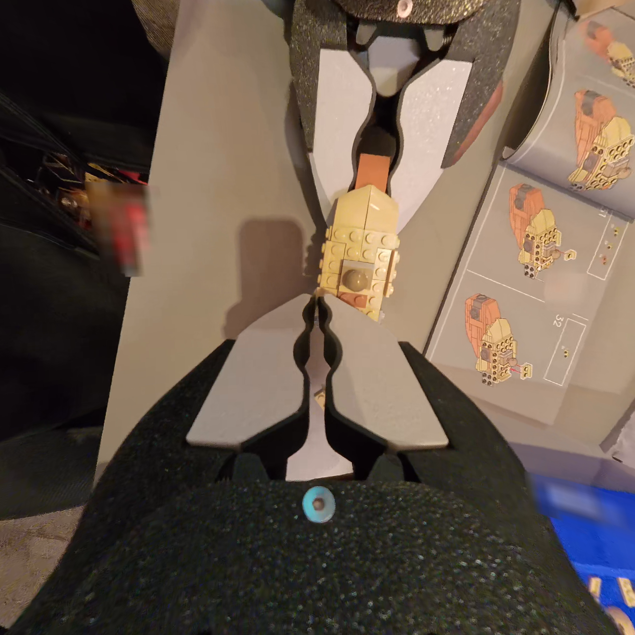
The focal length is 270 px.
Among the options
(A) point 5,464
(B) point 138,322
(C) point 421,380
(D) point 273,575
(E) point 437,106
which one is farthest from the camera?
(A) point 5,464

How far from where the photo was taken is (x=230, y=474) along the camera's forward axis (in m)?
0.06

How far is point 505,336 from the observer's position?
224mm

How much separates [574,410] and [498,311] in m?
0.11

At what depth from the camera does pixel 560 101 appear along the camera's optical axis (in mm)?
182

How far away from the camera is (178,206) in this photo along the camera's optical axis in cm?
20.6

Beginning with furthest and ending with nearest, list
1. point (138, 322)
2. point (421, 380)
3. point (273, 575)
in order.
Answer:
1. point (138, 322)
2. point (421, 380)
3. point (273, 575)

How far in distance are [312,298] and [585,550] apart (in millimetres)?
187

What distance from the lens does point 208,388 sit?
3.03 inches

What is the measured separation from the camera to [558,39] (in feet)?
0.67

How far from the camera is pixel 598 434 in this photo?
9.28 inches

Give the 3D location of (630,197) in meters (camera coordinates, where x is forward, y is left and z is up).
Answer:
(0.199, -0.229, 0.088)

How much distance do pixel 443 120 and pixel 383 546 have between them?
16.3 cm

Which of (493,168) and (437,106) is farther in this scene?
(493,168)

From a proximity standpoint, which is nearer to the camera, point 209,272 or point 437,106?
point 437,106

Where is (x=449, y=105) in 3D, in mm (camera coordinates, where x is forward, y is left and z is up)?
(125, -61, 98)

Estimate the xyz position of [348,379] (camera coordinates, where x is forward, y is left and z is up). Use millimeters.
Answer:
(81, -9, -18)

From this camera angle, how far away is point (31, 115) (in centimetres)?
15.9

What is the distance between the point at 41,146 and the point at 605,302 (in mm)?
430

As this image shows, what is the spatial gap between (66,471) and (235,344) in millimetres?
356

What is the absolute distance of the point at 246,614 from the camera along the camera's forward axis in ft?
0.12

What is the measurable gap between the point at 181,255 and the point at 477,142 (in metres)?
0.25
